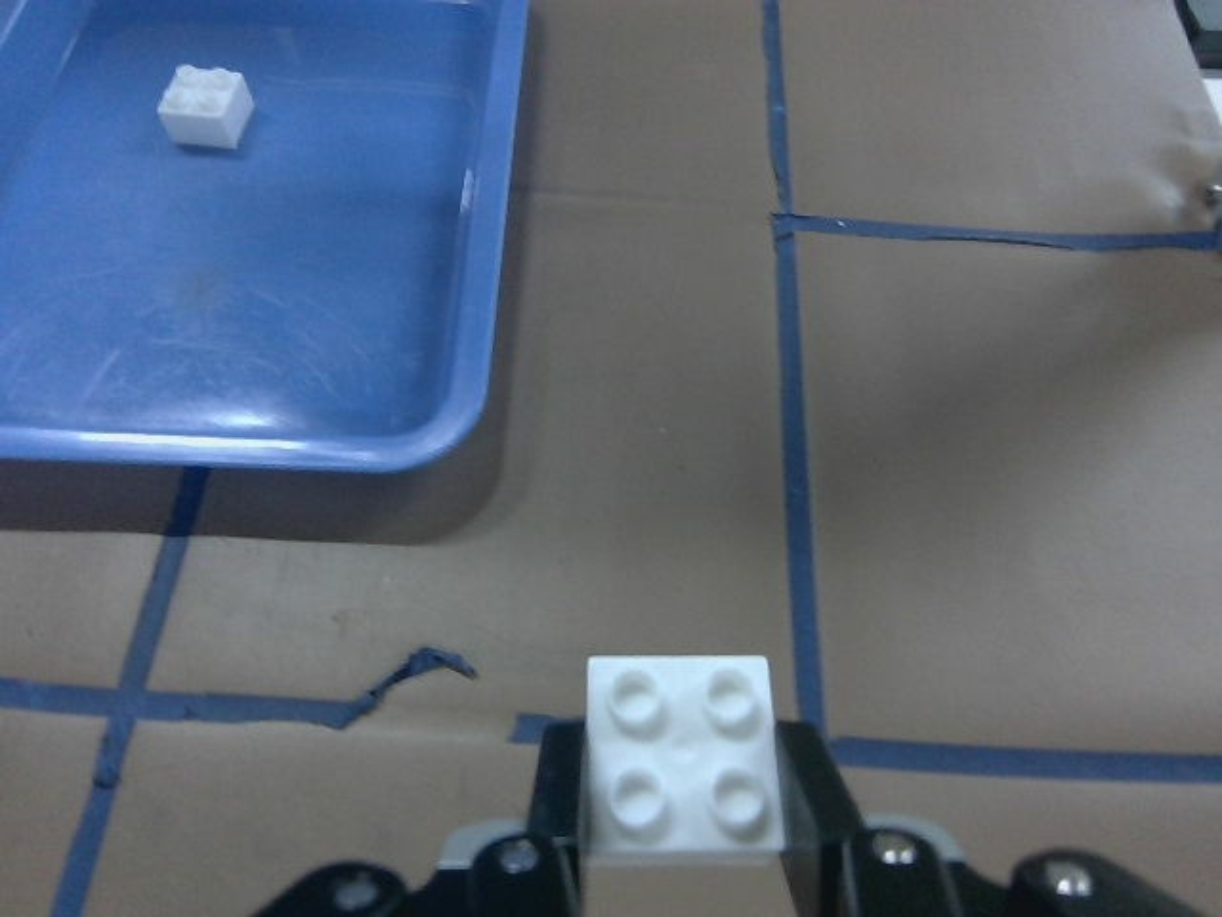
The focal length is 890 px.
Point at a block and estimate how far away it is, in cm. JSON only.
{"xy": [680, 765], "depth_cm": 14.6}
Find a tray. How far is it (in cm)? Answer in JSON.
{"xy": [273, 304], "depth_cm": 39.0}
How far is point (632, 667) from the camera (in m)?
0.154
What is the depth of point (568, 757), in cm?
14.4
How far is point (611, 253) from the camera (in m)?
0.411
